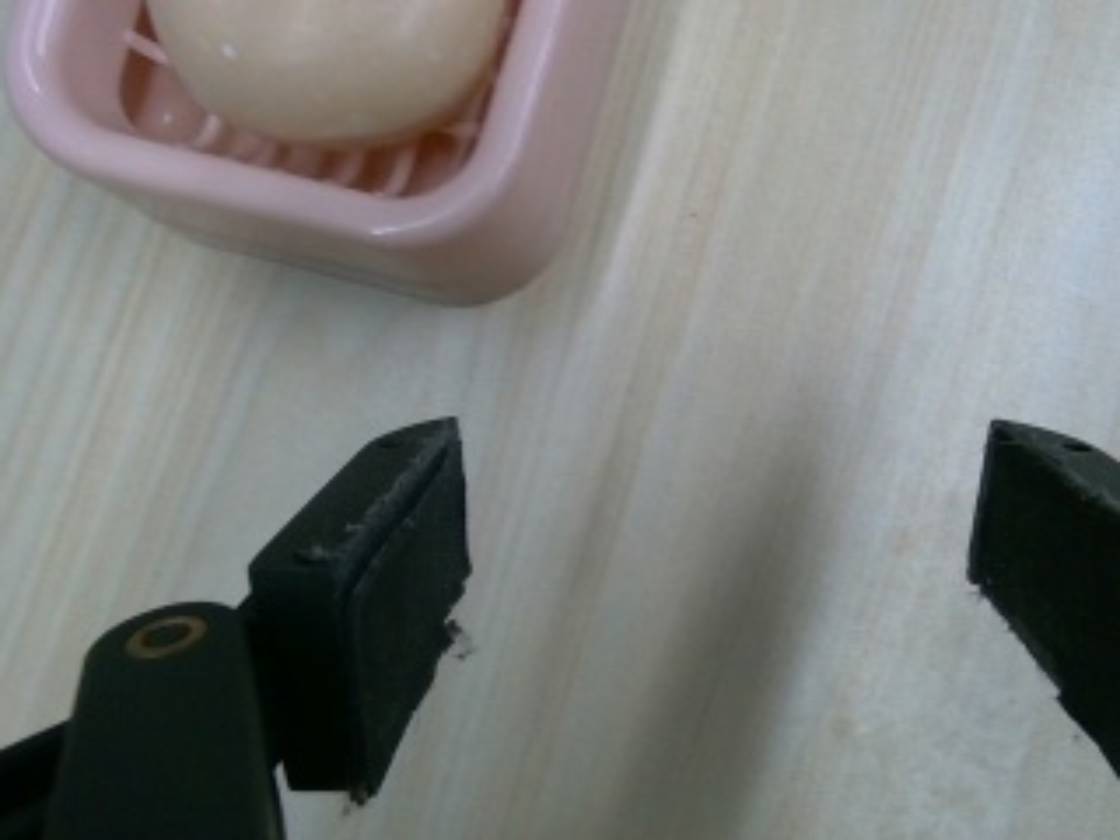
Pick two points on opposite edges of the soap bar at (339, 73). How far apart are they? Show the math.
Physical size ≈ 4.6 cm
Endpoints: (176, 73), (488, 73)
Size in the image = 488 - 176 = 312 px
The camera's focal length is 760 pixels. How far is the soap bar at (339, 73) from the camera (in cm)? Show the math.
Distance from the camera = focal length × physical size / size in the image = 760 × 4.6 / 312 = 11.2 cm
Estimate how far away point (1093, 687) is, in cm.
7.7
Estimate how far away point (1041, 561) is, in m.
0.085
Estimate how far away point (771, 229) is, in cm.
14.4
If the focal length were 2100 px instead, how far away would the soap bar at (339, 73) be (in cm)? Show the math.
Distance from the camera = focal length × physical size / size in the image = 2100 × 4.6 / 312 = 31.0 cm
